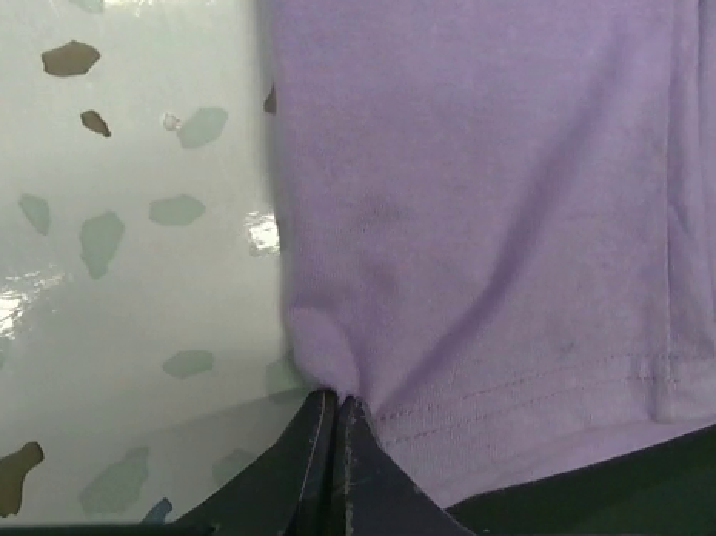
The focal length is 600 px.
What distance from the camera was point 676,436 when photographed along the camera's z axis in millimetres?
193

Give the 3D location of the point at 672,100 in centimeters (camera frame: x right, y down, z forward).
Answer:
(8.7, -4.6, 16.6)

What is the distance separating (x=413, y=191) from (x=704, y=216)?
0.297 feet

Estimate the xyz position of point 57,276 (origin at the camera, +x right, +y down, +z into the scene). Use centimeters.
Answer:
(-6.4, 0.2, 12.8)

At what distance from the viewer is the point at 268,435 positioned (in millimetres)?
151

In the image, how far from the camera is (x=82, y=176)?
0.126m

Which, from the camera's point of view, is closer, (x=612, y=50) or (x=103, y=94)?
(x=103, y=94)

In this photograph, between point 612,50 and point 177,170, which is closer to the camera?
point 177,170

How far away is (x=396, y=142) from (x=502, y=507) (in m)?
0.113

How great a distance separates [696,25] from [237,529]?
16.9cm

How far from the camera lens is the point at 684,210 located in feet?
0.558

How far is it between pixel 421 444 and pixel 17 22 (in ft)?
0.430

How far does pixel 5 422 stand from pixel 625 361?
0.535 ft

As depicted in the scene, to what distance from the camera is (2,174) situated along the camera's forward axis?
0.397 feet

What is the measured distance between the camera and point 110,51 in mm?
123

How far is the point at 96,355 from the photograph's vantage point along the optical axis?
0.438 ft

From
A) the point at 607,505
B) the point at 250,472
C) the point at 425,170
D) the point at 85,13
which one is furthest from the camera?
the point at 607,505

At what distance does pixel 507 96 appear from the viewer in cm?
15.2

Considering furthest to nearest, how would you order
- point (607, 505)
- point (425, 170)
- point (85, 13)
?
point (607, 505), point (425, 170), point (85, 13)

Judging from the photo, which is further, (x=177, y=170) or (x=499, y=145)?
(x=499, y=145)

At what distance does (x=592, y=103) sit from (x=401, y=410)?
0.310ft

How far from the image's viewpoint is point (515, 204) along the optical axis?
157mm

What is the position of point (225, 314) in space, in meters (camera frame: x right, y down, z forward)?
(-0.031, 0.011, 0.141)
